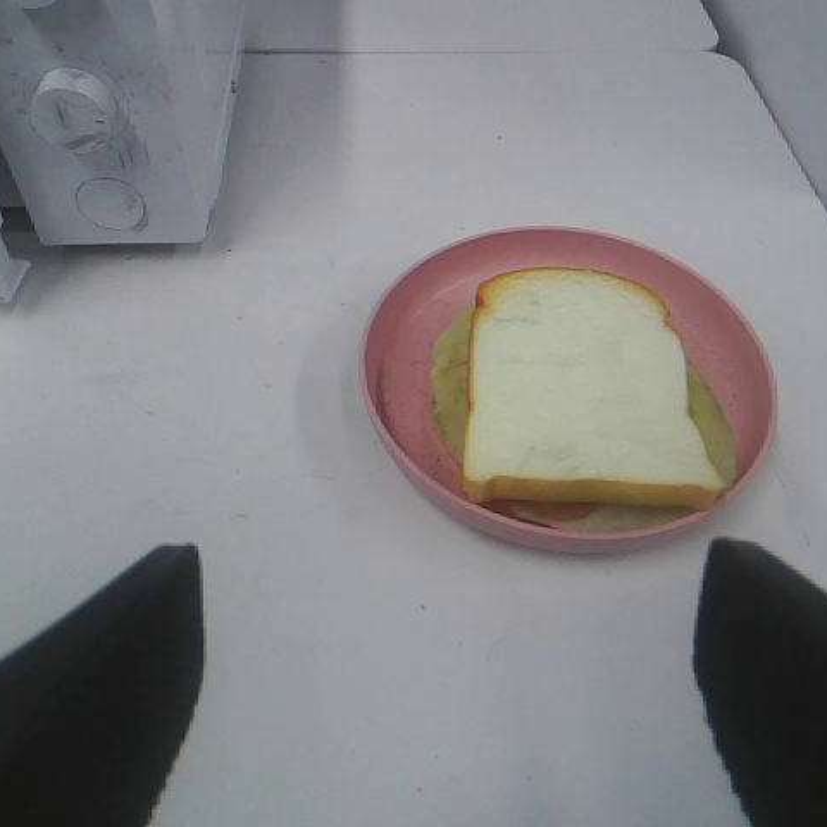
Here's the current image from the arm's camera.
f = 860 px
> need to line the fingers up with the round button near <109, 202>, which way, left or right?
left
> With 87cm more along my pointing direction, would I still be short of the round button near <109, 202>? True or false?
False.
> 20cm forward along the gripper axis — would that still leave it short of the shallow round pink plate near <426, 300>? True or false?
True.
